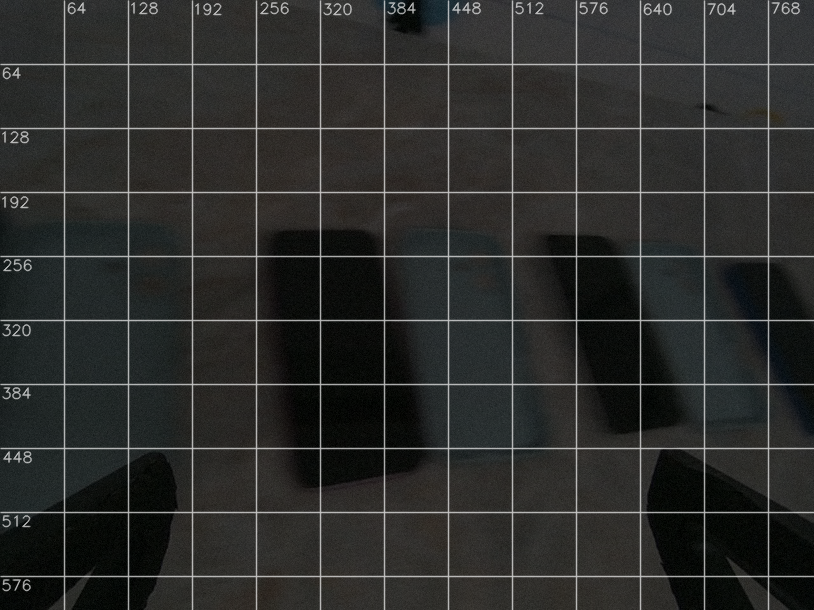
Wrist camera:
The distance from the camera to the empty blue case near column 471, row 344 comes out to 30.4 cm.
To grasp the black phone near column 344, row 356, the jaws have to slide left.
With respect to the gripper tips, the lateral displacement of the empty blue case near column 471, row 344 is 3.8 cm right.
